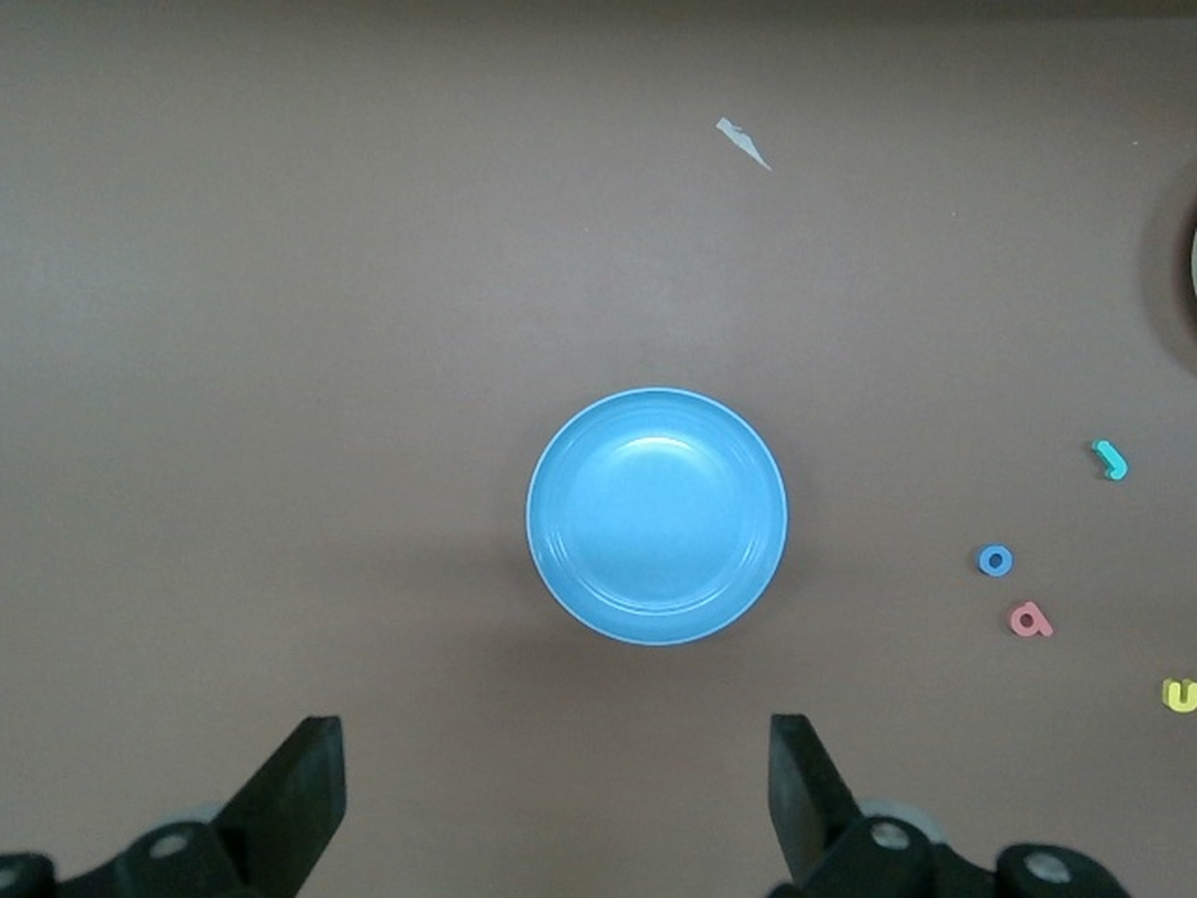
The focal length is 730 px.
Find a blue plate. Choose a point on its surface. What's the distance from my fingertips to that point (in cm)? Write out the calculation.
Where the fingertips would meet: at (558, 731), depth ~ 16.4 cm
Blue plate: at (655, 494), depth ~ 56.5 cm
Forward = object depth - fingertip depth = 56.5 - 16.4 = 40.1 cm
Right of the fingertips ~ 5.0 cm
Down from the fingertips ~ -3.3 cm
Distance = sqrt(forward**2 + right**2 + down**2) = sqrt(40.1**2 + 5.0**2 + (-3.3)**2) = 40.5 cm
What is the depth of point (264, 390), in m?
0.573
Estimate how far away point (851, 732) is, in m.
0.577
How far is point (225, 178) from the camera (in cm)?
56.2
